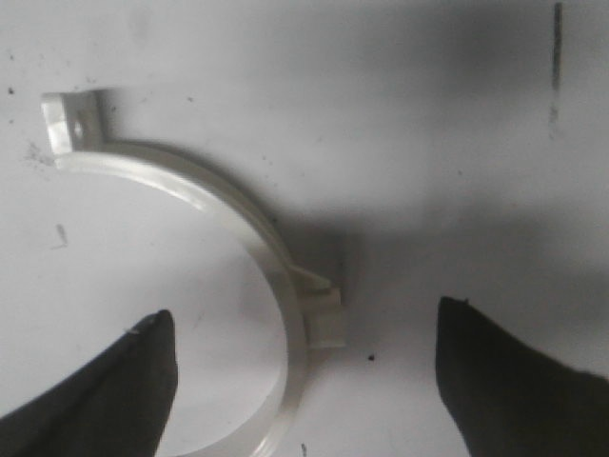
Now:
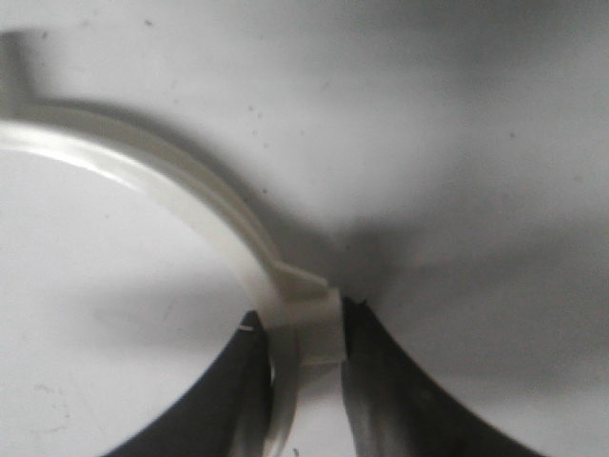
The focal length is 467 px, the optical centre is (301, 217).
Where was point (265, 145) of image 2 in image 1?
[274, 171]
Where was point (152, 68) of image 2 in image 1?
[192, 116]
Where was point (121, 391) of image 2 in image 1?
hidden
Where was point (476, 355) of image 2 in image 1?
hidden
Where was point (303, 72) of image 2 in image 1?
[302, 117]
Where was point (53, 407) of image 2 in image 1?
hidden
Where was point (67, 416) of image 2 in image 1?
hidden
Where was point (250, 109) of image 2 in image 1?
[263, 144]
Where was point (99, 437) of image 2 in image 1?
hidden
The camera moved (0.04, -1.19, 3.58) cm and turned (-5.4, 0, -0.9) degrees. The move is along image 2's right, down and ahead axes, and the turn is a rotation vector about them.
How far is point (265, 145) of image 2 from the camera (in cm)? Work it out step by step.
Match in image 1: (274, 171)
Lens distortion: small
Corrected for the turn = (274, 171) rotated by (5.4, 0, 0.9) degrees = (275, 126)
Disparity in y = 126 - 145 = -19 px
Pixels from centre = 126 - 217 = -91 px
Depth = (focal length × move down - pixels from centre × move ahead) / disparity = (467 × (-1.19) - (-91) × 3.58) / (-19) = (-555.73 - (-325.78)) / (-19) = -229.95 / (-19) = 12.1 cm
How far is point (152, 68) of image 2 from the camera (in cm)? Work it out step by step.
Match in image 1: (192, 116)
Lens distortion: small
Corrected for the turn = (192, 116) rotated by (5.4, 0, 0.9) degrees = (191, 67)
Disparity in x = 191 - 152 = 39 px
Pixels from centre = 191 - 301 = -110 px
Depth = (focal length × move right - pixels from centre × move ahead) / disparity = (467 × 0.04 - (-110) × 3.58) / 39 = (18.68 - (-393.8)) / 39 = 412.48 / 39 = 10.6 cm
